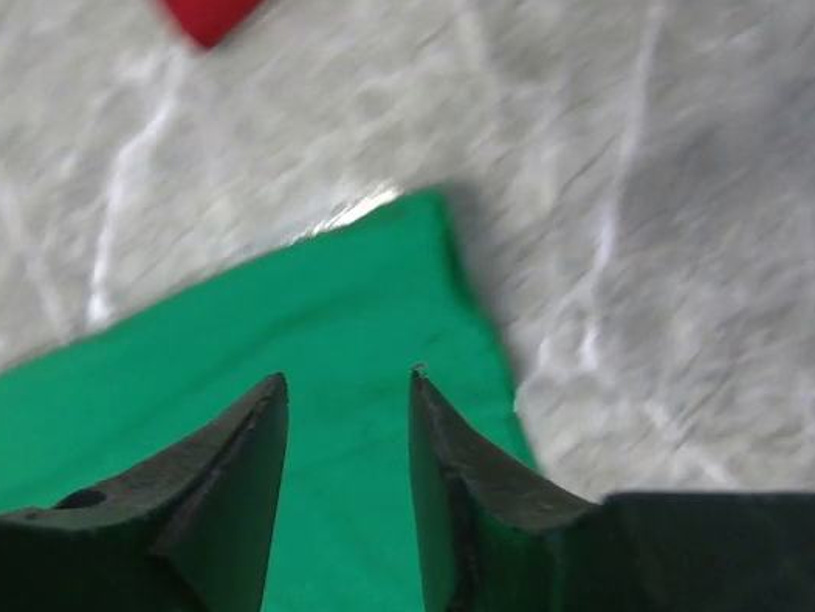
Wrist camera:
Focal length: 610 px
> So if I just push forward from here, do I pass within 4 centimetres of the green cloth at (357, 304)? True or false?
False.
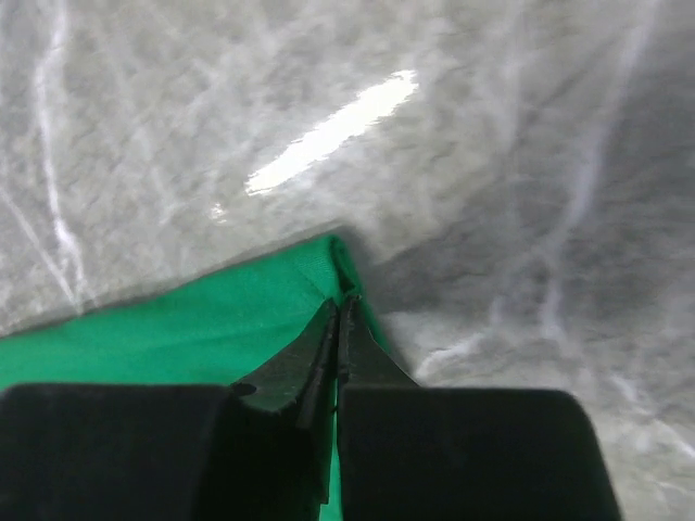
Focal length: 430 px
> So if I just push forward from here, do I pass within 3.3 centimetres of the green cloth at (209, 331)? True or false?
False.
